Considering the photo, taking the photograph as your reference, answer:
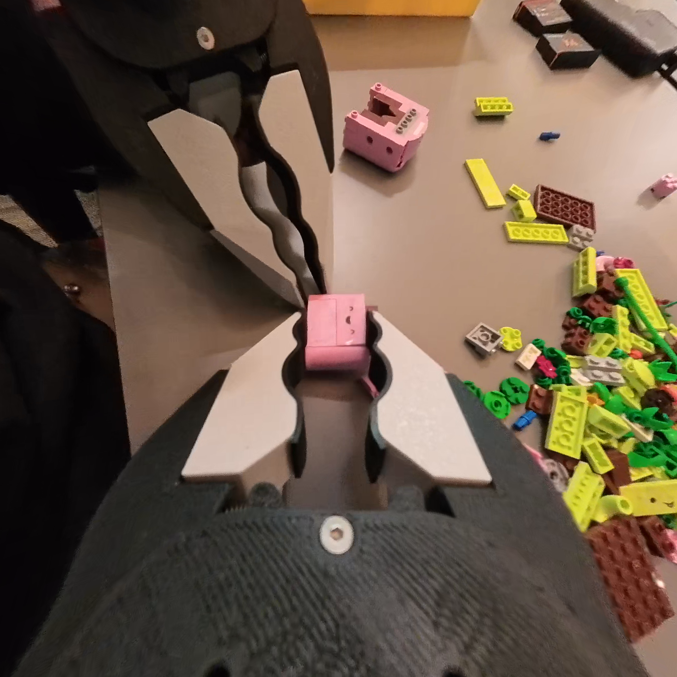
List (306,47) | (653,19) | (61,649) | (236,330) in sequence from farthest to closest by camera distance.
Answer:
(653,19) → (236,330) → (306,47) → (61,649)

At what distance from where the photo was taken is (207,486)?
6.1 cm

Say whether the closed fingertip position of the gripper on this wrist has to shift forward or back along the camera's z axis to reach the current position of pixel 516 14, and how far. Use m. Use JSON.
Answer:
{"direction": "forward", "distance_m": 0.168}

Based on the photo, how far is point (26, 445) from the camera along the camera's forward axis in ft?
0.411

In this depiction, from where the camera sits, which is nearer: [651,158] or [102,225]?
[102,225]

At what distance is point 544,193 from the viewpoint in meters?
0.225

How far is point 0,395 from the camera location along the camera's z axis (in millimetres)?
120

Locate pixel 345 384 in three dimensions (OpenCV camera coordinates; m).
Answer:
(0.004, 0.026, 0.158)

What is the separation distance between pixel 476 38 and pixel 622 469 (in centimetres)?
41.9

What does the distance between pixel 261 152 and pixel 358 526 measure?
0.497 feet

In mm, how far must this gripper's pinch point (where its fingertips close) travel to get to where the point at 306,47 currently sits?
112

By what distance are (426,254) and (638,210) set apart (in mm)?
204

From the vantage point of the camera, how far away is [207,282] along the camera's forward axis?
16.9cm

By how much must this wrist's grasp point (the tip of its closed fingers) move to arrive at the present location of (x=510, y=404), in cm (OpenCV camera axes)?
(9.7, 5.2, 0.9)

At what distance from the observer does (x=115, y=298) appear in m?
0.158

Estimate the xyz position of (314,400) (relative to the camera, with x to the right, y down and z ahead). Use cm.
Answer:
(-1.3, 3.4, 15.3)

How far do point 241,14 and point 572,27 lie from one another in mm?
461

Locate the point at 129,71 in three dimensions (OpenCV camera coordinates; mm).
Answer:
(-72, -92, 98)

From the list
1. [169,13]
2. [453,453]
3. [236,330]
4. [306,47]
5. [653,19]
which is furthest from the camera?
[653,19]

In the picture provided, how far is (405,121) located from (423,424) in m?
0.217

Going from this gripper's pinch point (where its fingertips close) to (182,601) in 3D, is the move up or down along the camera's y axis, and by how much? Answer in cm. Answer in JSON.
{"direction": "down", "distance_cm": 5.4}

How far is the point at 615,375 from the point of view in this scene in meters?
0.161

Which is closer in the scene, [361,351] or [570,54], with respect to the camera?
[361,351]

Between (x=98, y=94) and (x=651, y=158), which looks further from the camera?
(x=651, y=158)

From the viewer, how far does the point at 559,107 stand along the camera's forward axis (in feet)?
0.915

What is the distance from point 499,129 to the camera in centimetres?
25.5

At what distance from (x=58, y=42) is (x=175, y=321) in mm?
108
